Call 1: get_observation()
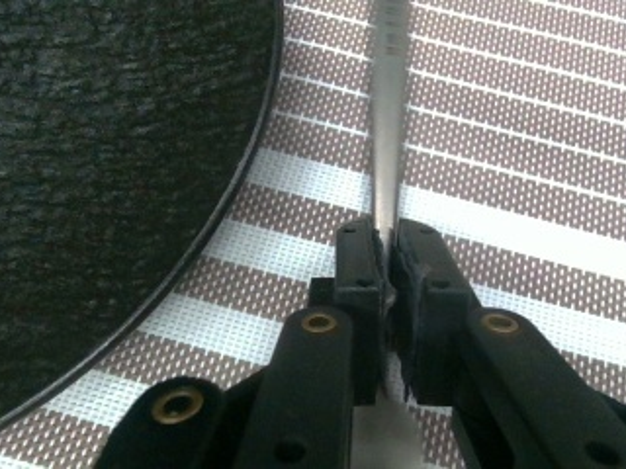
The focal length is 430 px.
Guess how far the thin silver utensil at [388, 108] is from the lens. 109mm
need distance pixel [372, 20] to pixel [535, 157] 66mm
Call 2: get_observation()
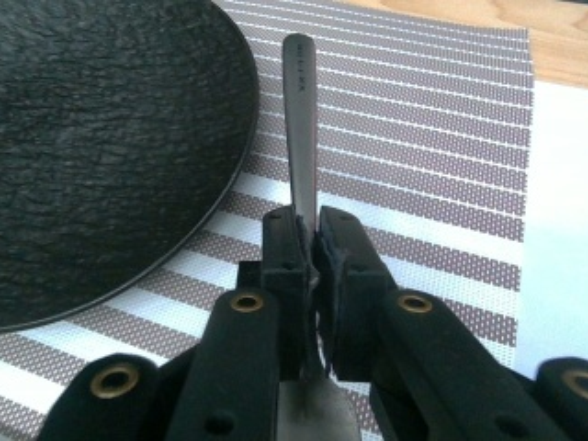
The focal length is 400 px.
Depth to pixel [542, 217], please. 182mm
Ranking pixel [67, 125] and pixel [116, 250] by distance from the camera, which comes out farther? pixel [67, 125]
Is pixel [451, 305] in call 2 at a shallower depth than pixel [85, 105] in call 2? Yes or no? yes
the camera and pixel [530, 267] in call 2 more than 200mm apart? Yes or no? no
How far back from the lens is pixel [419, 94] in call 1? 126mm
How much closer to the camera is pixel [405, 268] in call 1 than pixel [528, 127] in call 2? 119mm
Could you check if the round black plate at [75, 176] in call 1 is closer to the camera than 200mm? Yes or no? yes
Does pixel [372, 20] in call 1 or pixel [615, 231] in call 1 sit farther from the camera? pixel [372, 20] in call 1
